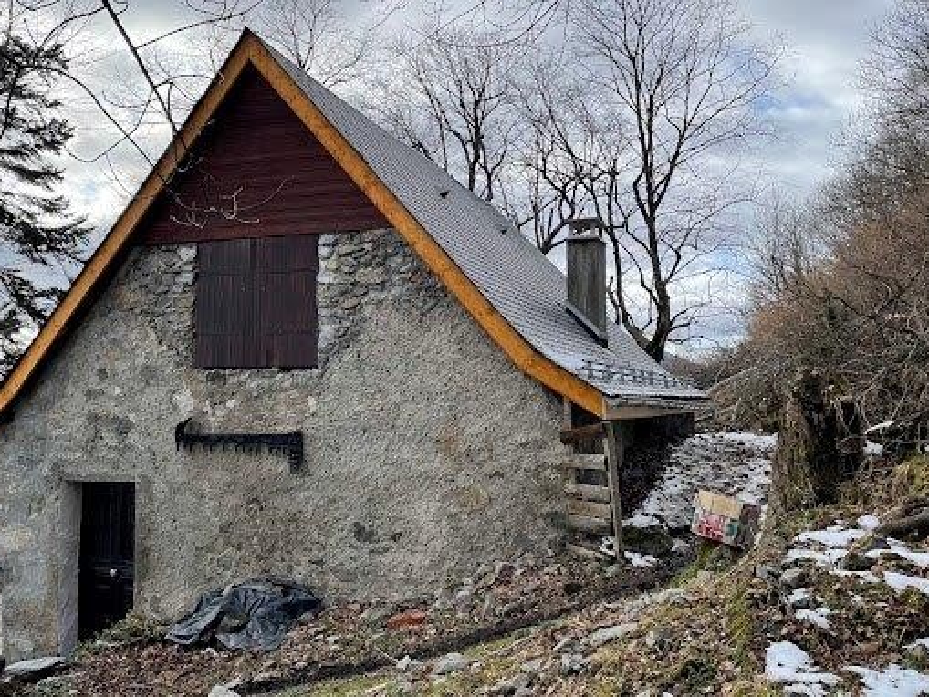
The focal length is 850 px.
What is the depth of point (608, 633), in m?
4.26
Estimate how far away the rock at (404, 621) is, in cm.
755.7
